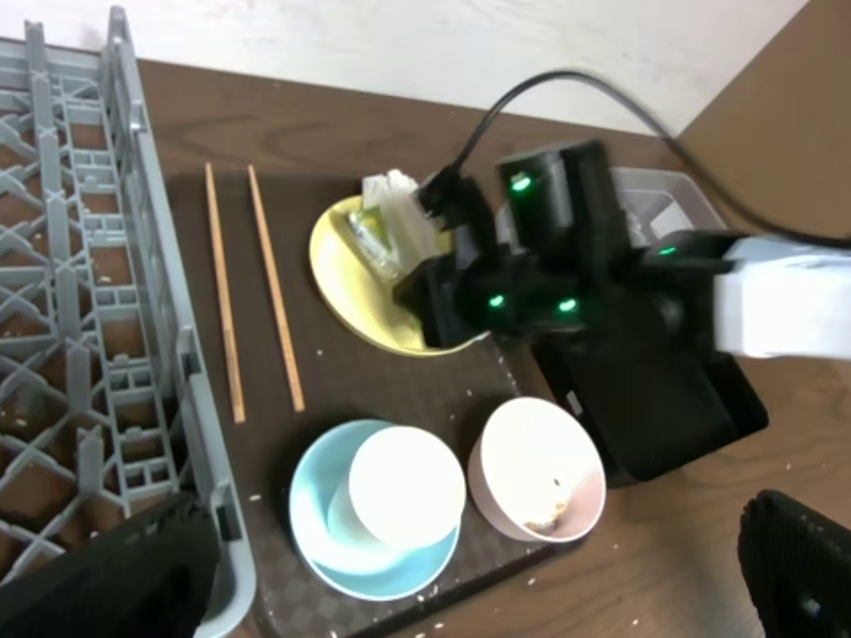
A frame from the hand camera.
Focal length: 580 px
Prompt: If the arm reached for the image centre instead of the grey dish rack at (x=59, y=417), which way would it need to shift to reach the grey dish rack at (x=59, y=417), right or left?
Response: left

Prompt: If the white cup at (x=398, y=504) is the target, is a rightward correction in the camera view the wrong move?
Response: yes

Prompt: If the camera pans left, will the grey dish rack at (x=59, y=417) drift toward the middle of the frame?
Response: yes

